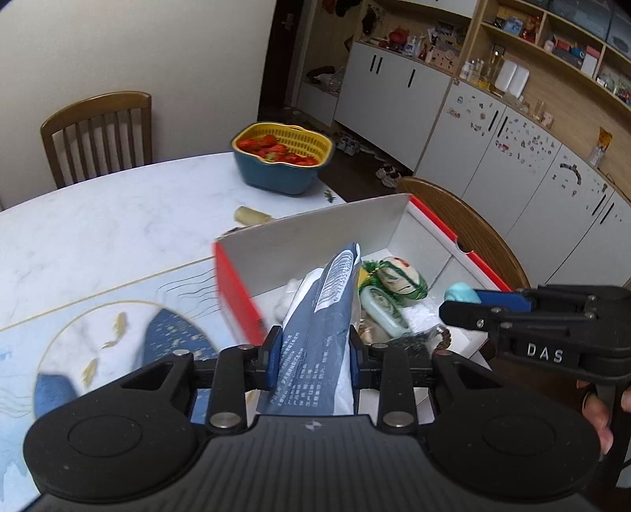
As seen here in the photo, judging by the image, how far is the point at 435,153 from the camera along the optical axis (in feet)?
6.043

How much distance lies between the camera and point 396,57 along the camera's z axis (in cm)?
176.6

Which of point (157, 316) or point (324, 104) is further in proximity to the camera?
point (324, 104)

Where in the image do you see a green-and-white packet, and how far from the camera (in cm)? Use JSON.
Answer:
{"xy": [396, 282], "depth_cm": 35.6}

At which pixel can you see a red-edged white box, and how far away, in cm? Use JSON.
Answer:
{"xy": [327, 230], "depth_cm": 35.5}

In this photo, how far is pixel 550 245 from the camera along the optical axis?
4.409 feet

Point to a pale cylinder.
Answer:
[252, 217]

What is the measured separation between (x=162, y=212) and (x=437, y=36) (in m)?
2.483

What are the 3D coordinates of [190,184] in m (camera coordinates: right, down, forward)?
(-0.223, -0.142, 0.496)

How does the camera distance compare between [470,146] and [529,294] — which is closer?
[529,294]

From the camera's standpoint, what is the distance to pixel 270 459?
0.046m

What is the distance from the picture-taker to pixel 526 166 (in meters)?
1.337

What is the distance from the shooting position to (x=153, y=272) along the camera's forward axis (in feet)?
1.159

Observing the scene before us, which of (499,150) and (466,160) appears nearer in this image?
(499,150)

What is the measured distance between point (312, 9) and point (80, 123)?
8.429 ft

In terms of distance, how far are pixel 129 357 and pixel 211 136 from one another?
1.210m

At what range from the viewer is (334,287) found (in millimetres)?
128

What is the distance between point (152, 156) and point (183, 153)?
0.202m

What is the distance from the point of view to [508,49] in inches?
50.90

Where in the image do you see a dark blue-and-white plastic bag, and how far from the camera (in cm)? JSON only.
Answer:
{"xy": [323, 315], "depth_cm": 11.8}

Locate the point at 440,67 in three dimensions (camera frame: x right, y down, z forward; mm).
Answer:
(942, -1440, 1671)
